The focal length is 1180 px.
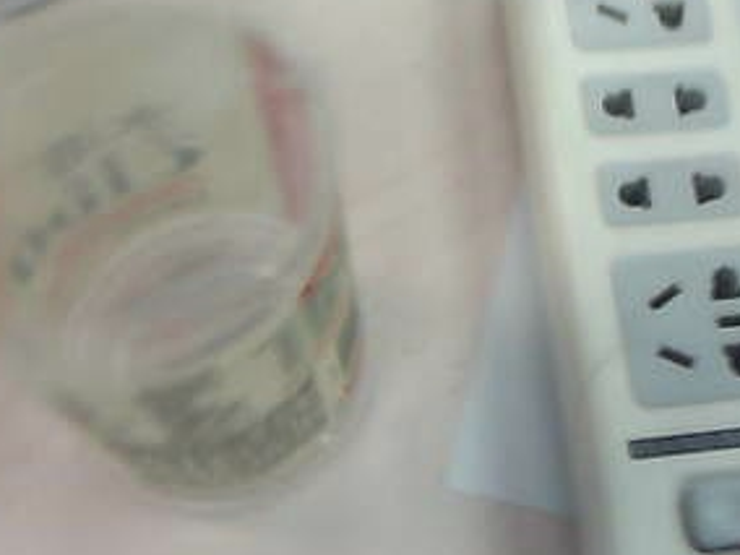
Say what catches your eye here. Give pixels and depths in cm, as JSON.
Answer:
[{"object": "power strip", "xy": [702, 295], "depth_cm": 25.1}]

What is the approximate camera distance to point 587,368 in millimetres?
247

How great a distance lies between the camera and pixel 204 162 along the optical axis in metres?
0.151

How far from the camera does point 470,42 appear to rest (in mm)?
318

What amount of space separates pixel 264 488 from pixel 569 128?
105mm

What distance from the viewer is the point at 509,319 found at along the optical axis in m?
0.288

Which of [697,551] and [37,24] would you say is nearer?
[37,24]

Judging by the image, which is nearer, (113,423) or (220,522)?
(113,423)

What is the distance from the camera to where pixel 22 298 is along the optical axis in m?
0.154

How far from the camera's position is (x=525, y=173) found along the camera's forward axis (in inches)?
11.38

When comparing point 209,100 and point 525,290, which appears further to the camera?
point 525,290

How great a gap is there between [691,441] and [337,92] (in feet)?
0.440

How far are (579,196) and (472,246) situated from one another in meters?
0.042

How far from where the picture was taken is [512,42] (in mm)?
300

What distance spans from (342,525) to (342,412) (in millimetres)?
29

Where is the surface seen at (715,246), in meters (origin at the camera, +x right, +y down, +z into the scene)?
(0.076, -0.007, 0.255)

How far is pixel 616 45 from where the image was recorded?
27.5 centimetres

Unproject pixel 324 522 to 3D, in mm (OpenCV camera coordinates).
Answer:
(-10, 55, 274)
